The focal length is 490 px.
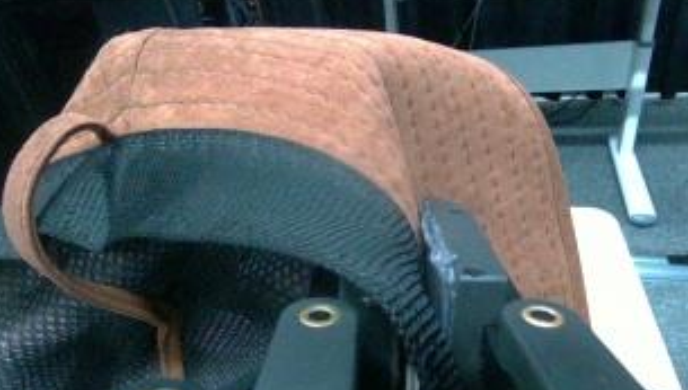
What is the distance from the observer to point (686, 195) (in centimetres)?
143.7

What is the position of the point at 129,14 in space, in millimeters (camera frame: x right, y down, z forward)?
(-580, -488, 1358)

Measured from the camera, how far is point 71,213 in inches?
4.45

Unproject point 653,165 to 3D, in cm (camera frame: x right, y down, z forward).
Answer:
(101.9, -9.6, 159.4)

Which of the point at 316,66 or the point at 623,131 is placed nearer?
the point at 316,66

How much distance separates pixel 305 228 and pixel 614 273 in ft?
1.298

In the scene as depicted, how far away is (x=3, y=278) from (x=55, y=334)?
0.068 ft

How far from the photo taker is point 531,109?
0.173 m

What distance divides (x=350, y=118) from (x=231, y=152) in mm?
34

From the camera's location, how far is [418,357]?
0.254 ft

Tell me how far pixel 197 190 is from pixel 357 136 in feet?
0.139

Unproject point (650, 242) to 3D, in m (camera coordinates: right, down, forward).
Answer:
(0.821, 0.127, 1.284)

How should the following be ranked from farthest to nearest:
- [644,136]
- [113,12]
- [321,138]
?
[644,136] > [113,12] > [321,138]

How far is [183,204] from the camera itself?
0.338 feet

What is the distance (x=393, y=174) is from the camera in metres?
0.124

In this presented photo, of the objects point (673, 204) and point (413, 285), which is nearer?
point (413, 285)

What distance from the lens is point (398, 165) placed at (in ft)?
0.431

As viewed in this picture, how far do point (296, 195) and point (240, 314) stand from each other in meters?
0.041

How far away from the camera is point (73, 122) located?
126 millimetres

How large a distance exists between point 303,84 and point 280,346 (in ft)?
0.292

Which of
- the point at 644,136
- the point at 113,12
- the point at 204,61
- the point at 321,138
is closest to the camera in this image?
the point at 321,138

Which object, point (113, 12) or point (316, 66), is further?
point (113, 12)

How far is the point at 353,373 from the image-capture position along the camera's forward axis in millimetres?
62
